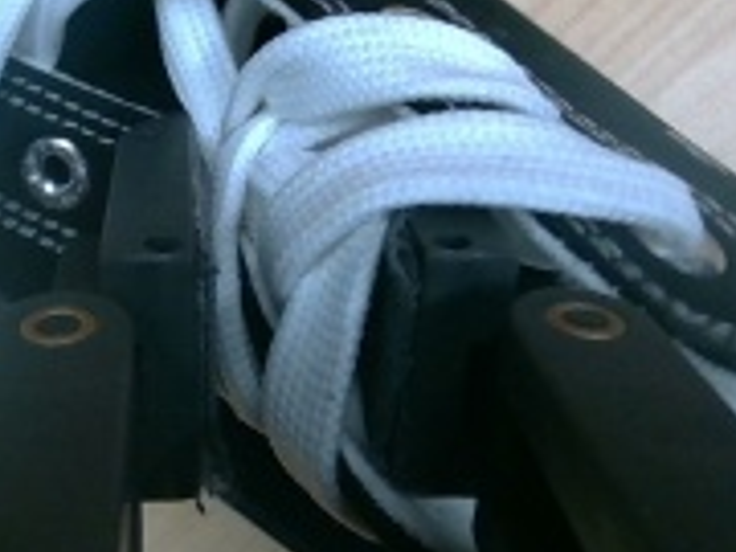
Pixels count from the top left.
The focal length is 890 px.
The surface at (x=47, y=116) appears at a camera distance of 0.11 m.
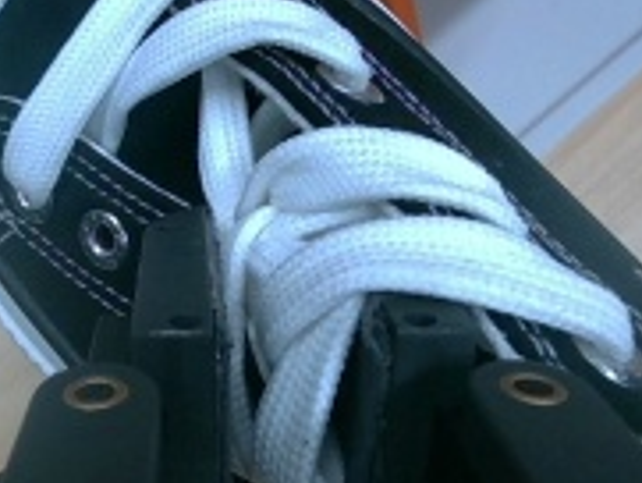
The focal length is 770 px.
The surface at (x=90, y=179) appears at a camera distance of 0.12 m.
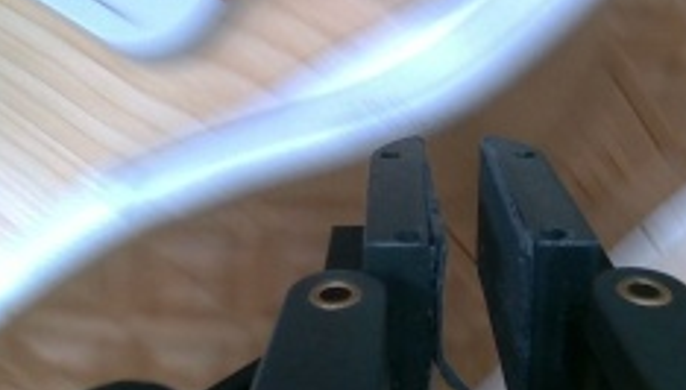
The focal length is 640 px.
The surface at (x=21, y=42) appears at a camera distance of 0.21 m.
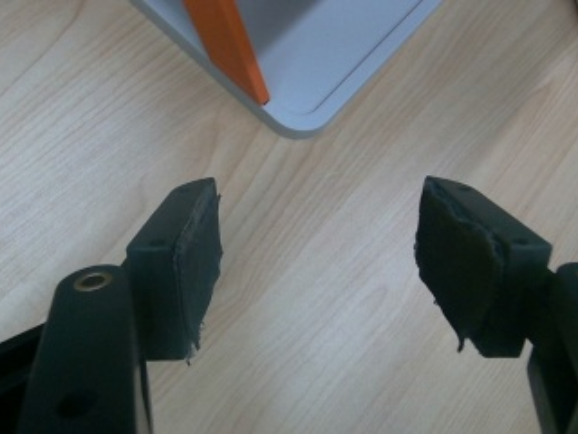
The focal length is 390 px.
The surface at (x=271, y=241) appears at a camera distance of 0.21 m.
